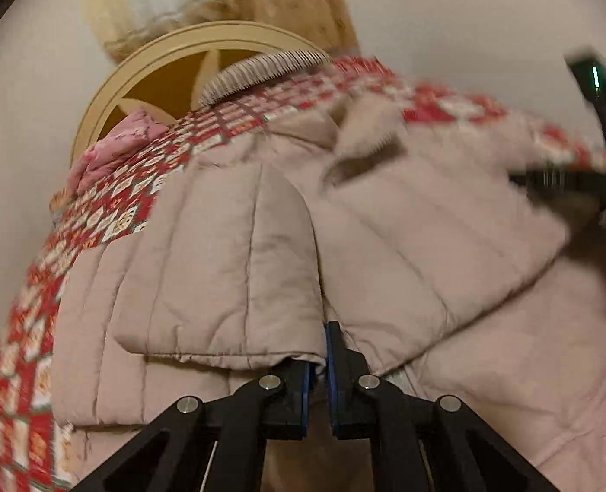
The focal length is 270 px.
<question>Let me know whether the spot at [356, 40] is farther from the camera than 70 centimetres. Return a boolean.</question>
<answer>true</answer>
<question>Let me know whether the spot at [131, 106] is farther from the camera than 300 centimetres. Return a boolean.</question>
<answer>false</answer>
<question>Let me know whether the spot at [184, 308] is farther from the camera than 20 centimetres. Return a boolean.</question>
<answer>false</answer>
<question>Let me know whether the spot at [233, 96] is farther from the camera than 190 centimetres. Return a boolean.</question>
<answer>false</answer>
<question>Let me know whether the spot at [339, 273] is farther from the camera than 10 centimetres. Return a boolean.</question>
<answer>true</answer>
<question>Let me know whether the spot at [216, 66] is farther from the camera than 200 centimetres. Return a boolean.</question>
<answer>false</answer>
